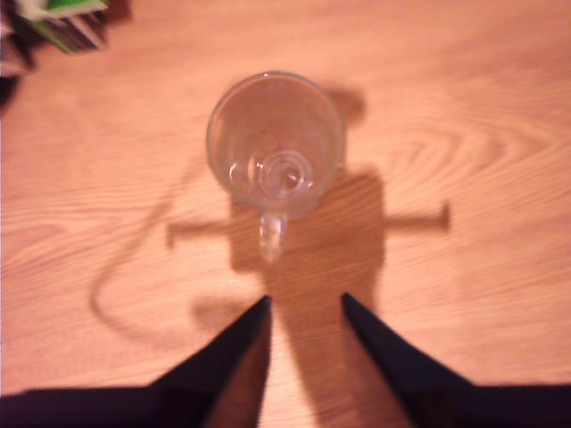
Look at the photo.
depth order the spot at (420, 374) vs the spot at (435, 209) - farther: The spot at (435, 209).
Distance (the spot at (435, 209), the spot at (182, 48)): 22 cm.
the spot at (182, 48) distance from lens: 30 cm.
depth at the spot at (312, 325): 28 cm.
